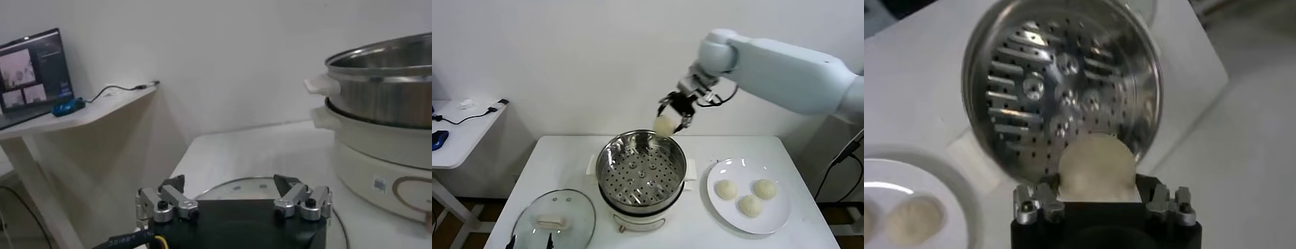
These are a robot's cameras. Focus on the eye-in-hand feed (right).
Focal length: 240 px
(1) How much distance separates the camera from pixel <1170, 102>?
[A] 25 in
[B] 17 in
Solution: A
(2) How much distance separates the camera from pixel <950, 83>?
[A] 18 in
[B] 31 in
Solution: A
(3) How much distance separates the camera from pixel <903, 56>?
[A] 17 in
[B] 25 in
[C] 35 in
Solution: A
